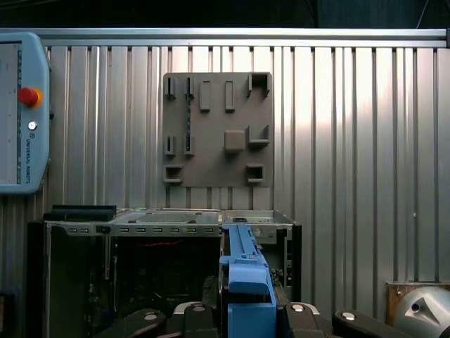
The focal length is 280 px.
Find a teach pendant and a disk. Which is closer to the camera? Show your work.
Teach pendant: pixel (22, 112), depth ≈ 49.4 cm
Disk: pixel (246, 270), depth ≈ 12.8 cm
Compare the depths: 12.8 < 49.4
Answer: disk
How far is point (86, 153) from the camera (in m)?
0.535
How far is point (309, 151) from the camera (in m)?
0.534
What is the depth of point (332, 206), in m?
0.531
